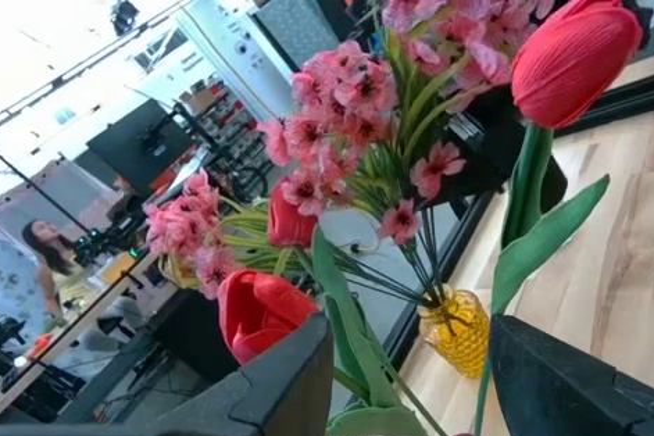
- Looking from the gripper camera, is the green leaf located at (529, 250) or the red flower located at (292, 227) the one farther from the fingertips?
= red flower
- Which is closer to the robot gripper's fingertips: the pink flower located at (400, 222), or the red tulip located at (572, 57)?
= red tulip
